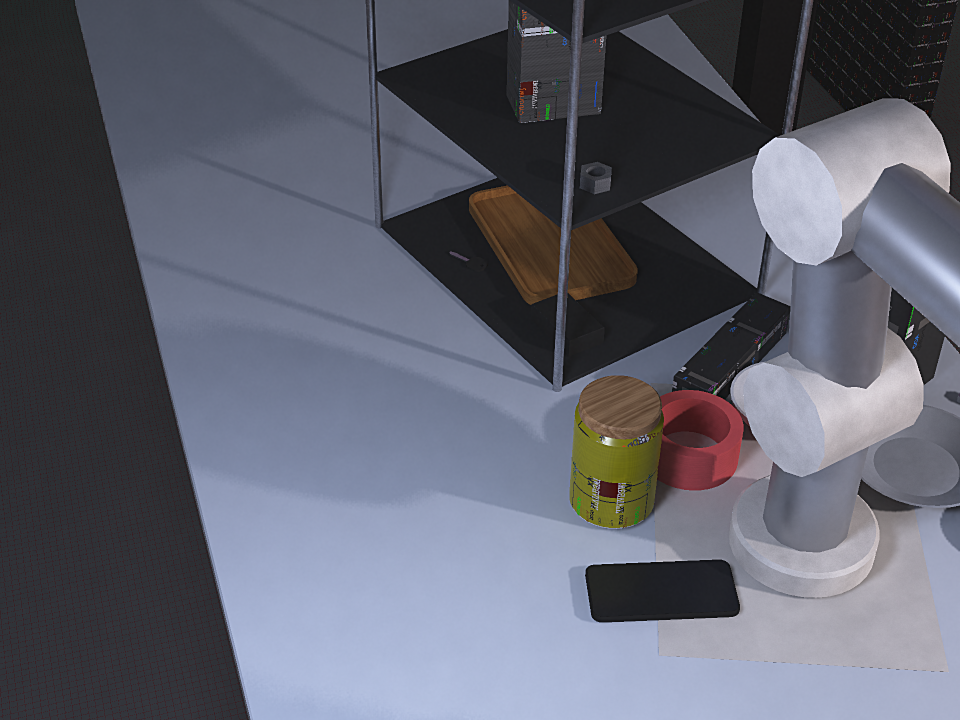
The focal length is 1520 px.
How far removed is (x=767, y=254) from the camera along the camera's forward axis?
1784 mm

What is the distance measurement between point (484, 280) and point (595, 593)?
50.7 cm

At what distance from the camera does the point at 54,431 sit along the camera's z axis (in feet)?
9.63

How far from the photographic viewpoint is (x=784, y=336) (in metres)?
1.77

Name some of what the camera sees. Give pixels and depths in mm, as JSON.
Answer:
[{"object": "jar", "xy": [616, 451], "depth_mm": 1458}]

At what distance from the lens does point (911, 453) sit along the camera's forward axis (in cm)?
161.6

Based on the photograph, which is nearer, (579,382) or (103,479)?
(579,382)

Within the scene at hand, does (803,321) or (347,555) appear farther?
(347,555)

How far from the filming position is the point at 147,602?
8.565ft

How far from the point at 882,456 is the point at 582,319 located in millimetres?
368

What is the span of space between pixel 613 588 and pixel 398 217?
0.66 metres

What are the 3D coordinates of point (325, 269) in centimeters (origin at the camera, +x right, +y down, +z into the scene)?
(-18.9, -11.1, 186.1)

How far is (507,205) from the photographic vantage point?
76.92 inches

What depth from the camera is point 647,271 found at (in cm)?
185.4

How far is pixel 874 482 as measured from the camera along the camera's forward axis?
1567 mm

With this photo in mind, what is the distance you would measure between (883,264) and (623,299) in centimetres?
62.1

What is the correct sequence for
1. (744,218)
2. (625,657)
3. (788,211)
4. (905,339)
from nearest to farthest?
(788,211), (625,657), (905,339), (744,218)

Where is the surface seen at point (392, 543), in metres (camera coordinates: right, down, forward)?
(-0.087, 0.183, 1.517)
